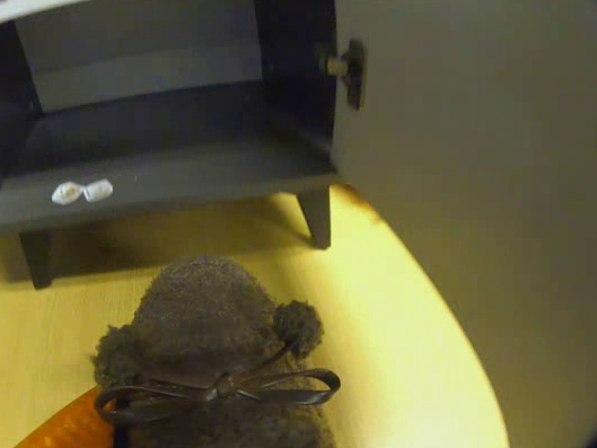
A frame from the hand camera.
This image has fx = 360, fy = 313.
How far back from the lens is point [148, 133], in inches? About 14.8 inches
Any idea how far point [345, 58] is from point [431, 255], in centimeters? About 16.6 centimeters
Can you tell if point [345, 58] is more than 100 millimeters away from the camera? Yes
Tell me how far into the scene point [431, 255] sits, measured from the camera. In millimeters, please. About 223 millimeters
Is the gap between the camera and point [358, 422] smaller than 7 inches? No
